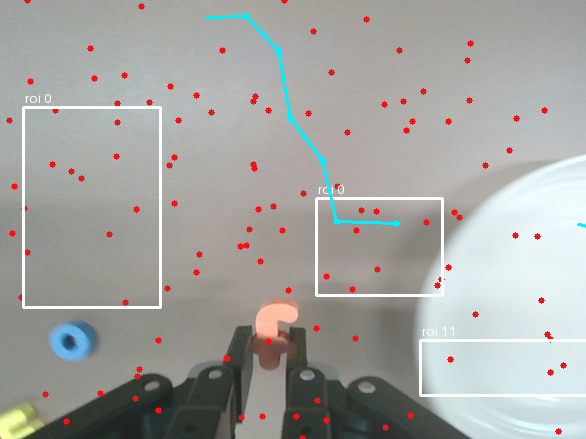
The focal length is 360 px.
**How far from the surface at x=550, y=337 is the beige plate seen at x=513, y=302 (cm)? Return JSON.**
{"value_cm": 3.4}

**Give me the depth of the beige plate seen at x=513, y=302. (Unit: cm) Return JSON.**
{"value_cm": 21.4}

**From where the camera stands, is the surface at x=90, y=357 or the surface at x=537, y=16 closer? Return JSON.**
{"value": "surface at x=537, y=16"}

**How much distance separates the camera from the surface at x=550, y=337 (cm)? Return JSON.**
{"value_cm": 21.7}

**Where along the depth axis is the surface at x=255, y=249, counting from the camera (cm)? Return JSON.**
{"value_cm": 22.2}

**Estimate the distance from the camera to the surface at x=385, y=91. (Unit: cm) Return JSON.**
{"value_cm": 20.3}

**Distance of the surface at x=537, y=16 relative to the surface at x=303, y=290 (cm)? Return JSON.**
{"value_cm": 20.5}

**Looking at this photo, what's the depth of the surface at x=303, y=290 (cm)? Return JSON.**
{"value_cm": 22.5}

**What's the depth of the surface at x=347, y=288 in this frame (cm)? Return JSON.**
{"value_cm": 22.3}

